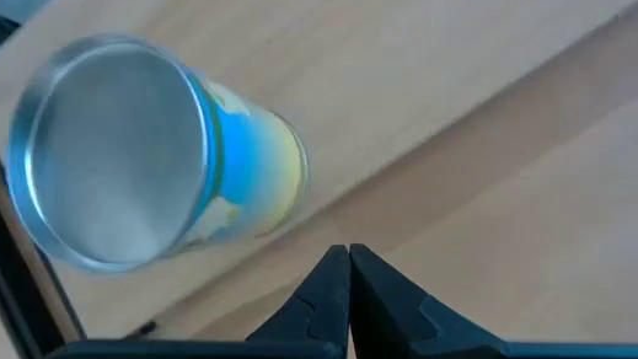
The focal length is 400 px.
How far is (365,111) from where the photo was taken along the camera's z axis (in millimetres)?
193

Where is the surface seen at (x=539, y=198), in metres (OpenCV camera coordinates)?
(0.117, 0.010, 0.213)

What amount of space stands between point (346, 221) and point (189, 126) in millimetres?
145

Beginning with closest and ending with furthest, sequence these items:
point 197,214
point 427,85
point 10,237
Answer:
point 197,214 < point 427,85 < point 10,237

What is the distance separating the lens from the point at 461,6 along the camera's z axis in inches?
7.25

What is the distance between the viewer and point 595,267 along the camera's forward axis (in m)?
0.21

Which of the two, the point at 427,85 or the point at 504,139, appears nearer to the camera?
the point at 427,85

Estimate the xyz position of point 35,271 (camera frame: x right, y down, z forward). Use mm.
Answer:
(-216, 70, 291)

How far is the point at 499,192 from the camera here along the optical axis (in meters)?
0.22

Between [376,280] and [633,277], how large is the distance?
0.629 ft

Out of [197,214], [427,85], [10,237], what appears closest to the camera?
[197,214]

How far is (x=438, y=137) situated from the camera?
226 millimetres

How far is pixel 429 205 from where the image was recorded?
0.742 feet

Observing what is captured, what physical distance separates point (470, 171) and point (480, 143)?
0.02 metres

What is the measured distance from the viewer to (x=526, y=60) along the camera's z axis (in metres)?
0.18

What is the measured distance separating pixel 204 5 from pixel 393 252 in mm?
172

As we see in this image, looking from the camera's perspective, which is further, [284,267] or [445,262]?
[284,267]

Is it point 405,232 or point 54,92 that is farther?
point 405,232

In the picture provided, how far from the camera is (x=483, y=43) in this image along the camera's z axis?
7.15 inches

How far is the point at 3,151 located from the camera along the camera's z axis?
0.803ft

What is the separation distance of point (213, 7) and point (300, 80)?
0.06 m

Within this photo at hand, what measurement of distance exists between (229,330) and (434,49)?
8.02 inches

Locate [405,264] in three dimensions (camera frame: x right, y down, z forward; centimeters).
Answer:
(4.9, 4.9, 22.8)
